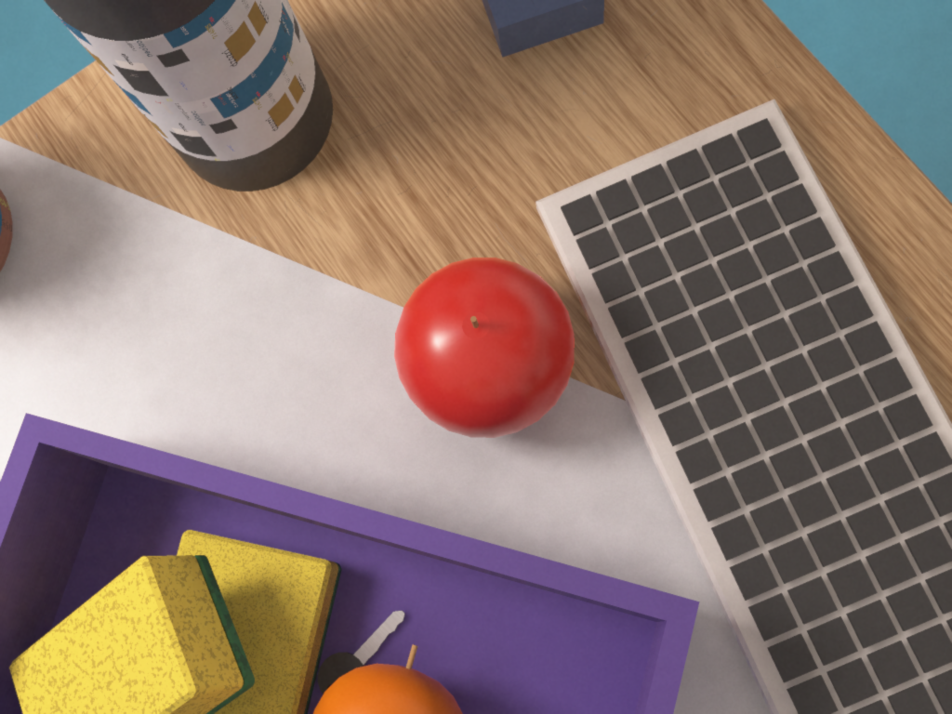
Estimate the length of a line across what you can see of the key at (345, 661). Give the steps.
True size ~ 4.4 cm
Endpoints: (318, 680), (396, 627)
Size in the image = sqrt((396 - 318)**2 + (680 - 627)**2) = 94 px
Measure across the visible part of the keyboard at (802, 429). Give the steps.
True size ~ 13.0 cm
Endpoints: (669, 492), (924, 373)
Size in the image = sqrt((924 - 669)**2 + (492 - 373)**2) = 281 px
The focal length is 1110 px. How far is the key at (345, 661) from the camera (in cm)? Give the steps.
Distance from the camera = focal length * true size / size in the image = 1110 * 4.4 / 94 = 52.0 cm
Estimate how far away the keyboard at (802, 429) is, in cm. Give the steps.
Distance from the camera = focal length * true size / size in the image = 1110 * 13.0 / 281 = 51.4 cm
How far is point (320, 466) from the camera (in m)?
0.545
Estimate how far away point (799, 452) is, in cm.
50.5
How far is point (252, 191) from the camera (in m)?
0.585
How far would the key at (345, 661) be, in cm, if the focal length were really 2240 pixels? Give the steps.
Distance from the camera = focal length * true size / size in the image = 2240 * 4.4 / 94 = 104.9 cm
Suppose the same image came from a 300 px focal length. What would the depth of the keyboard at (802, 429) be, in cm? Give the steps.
Distance from the camera = focal length * true size / size in the image = 300 * 13.0 / 281 = 13.9 cm
